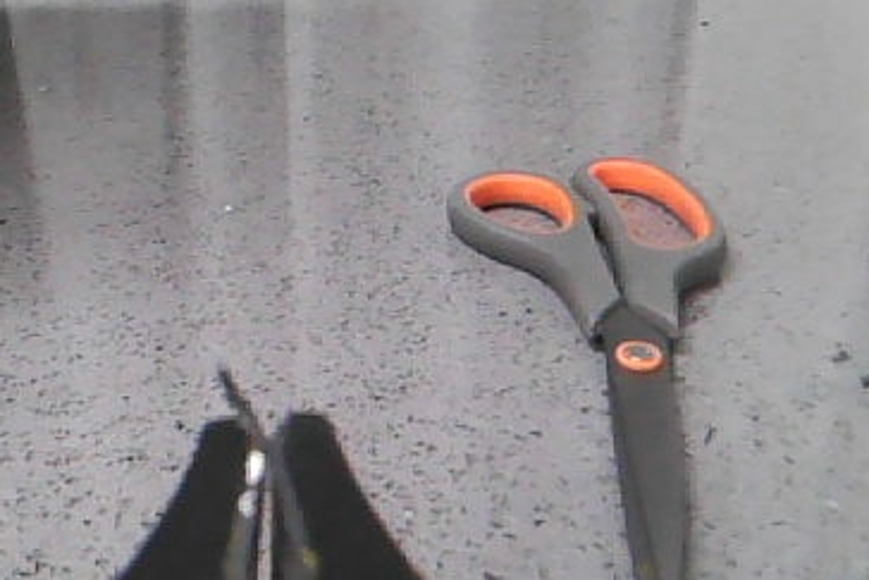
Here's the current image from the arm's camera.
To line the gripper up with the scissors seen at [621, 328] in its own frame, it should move 0.089 metres right and 0.067 metres down.
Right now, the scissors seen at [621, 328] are 0.198 metres from the gripper tips.
